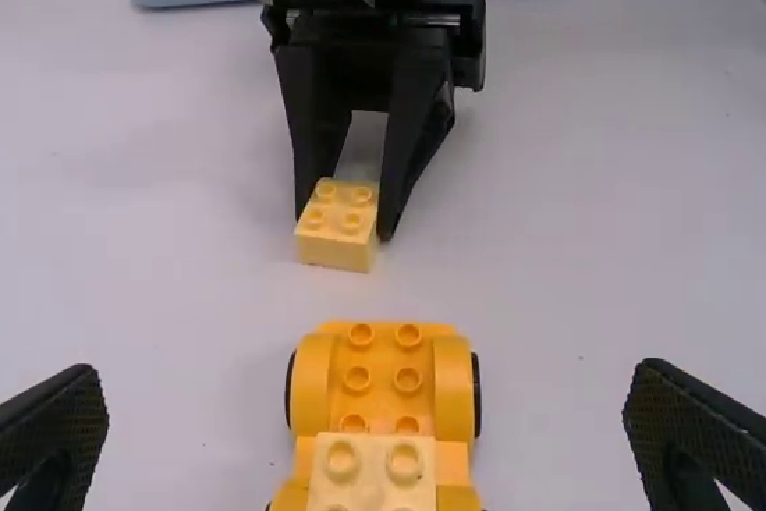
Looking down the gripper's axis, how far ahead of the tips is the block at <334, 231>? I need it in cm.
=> That'd be 12.7 cm.
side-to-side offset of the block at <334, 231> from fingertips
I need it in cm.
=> It's 1.3 cm to the left.
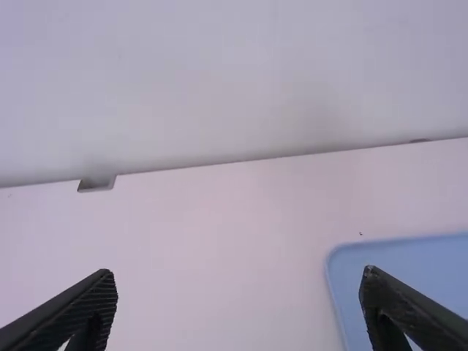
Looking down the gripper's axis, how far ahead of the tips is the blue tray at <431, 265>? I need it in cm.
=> That'd be 20.1 cm.
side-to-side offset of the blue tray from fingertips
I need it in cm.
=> It's 24.2 cm to the right.
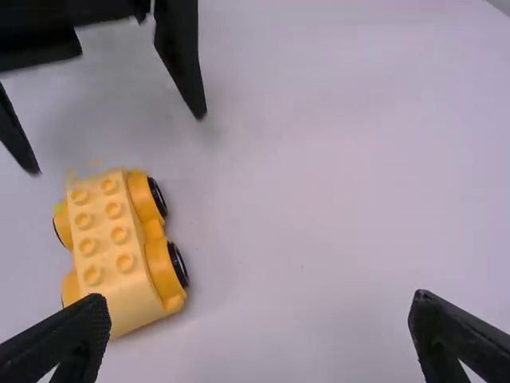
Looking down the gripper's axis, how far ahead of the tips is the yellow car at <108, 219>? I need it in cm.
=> That'd be 7.0 cm.
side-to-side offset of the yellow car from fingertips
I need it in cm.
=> It's 7.8 cm to the left.
